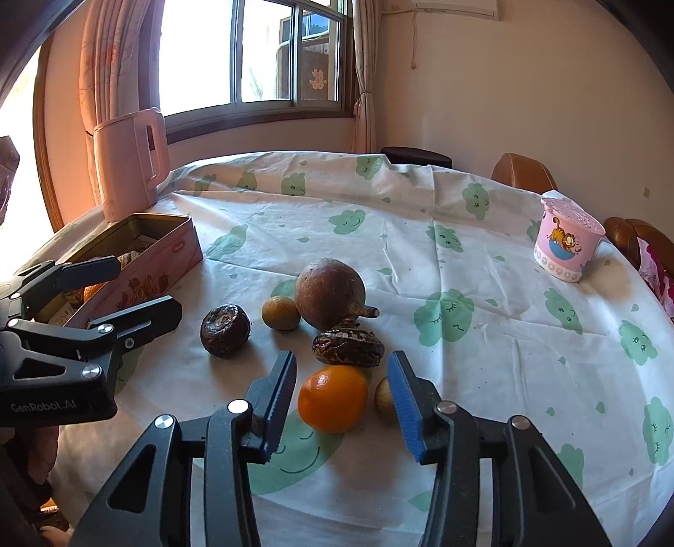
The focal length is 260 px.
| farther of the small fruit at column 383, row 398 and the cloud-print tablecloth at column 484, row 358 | the cloud-print tablecloth |
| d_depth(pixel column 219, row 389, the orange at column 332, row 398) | 2.2 centimetres |
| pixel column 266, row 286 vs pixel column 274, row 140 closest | pixel column 266, row 286 |
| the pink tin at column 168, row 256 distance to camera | 20.2 centimetres |
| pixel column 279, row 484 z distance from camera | 9.7 centimetres |
